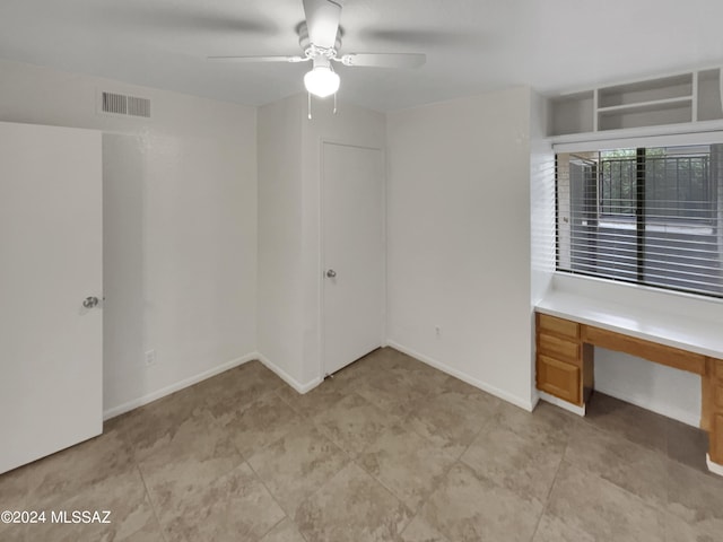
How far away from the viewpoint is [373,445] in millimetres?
2350

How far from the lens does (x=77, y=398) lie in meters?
2.30

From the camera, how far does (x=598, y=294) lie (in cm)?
294

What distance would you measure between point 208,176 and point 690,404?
4.28m

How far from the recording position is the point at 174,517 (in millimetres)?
1813

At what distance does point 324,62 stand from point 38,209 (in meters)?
1.97

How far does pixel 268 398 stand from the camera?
2900 millimetres

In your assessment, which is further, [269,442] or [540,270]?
[540,270]

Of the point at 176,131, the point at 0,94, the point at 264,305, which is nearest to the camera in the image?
the point at 0,94

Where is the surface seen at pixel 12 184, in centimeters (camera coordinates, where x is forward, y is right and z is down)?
(201, -206, -51)

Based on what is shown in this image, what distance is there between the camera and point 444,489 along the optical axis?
78.3 inches

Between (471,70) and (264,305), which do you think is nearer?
(471,70)

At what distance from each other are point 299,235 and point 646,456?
2.91m

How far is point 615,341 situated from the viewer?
2.40 m

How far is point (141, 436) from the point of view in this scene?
2.44 m

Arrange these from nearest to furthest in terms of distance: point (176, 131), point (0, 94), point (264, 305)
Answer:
point (0, 94), point (176, 131), point (264, 305)

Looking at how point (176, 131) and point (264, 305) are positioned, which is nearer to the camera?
point (176, 131)

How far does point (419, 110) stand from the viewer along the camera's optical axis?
126 inches

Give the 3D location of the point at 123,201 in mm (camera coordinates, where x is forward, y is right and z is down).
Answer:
(2602, -1823, -533)

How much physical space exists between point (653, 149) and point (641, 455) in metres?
2.21

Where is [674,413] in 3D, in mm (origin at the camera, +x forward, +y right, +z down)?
(2604, 2405, 1096)

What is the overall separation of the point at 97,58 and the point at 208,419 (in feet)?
8.41

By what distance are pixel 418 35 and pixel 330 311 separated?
2224mm
